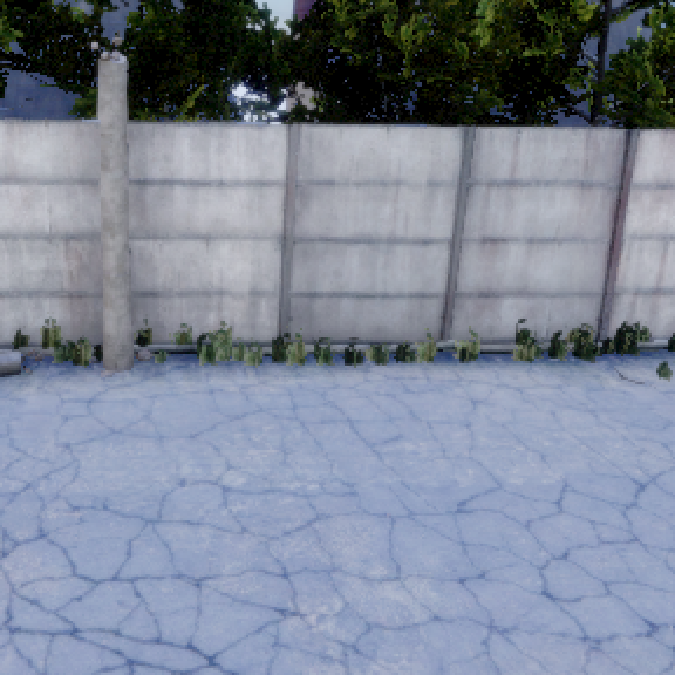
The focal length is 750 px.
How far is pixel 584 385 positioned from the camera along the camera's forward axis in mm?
12470

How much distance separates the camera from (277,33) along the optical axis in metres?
16.4

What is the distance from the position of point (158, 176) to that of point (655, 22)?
9.37 metres

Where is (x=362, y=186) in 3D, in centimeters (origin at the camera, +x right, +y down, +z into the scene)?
(31, -249, 1259)

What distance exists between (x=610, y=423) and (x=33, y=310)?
8.91 meters

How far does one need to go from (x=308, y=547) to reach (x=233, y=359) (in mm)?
5230

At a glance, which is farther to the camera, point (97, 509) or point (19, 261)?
point (19, 261)

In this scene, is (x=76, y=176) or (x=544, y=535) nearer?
(x=544, y=535)

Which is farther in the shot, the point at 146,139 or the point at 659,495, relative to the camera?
the point at 146,139

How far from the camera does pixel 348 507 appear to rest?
8282 millimetres

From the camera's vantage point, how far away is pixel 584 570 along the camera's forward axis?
7669 mm

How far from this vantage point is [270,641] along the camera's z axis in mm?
6165

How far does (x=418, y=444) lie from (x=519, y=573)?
267 centimetres

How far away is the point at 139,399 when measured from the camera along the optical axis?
10461 millimetres

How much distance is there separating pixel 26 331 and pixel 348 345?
5.46 meters

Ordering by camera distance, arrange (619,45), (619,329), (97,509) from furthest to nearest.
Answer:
(619,45) > (619,329) > (97,509)

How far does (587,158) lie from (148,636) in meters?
10.9

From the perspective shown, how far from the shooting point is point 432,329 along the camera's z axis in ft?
45.0

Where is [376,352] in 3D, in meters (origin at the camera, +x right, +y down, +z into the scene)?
(0.54, 0.25, 12.64)

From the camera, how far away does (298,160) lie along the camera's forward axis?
480 inches

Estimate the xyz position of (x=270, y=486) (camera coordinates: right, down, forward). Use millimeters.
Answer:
(-810, 1691, 8530)

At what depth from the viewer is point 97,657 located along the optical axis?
572 cm

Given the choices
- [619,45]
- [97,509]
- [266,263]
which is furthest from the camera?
[619,45]
